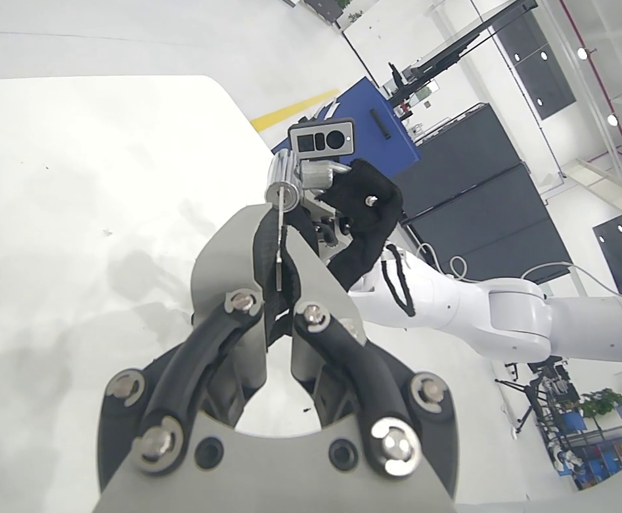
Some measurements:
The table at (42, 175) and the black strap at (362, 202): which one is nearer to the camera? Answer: The black strap
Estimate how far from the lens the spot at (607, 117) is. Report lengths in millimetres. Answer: 5357 mm
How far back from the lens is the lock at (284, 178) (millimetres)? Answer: 173 mm
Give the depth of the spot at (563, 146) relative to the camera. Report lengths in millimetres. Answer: 5794 mm
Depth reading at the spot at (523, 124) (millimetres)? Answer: 5724 mm
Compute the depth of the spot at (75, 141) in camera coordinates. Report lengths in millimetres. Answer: 294 mm
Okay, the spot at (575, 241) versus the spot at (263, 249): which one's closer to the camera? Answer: The spot at (263, 249)
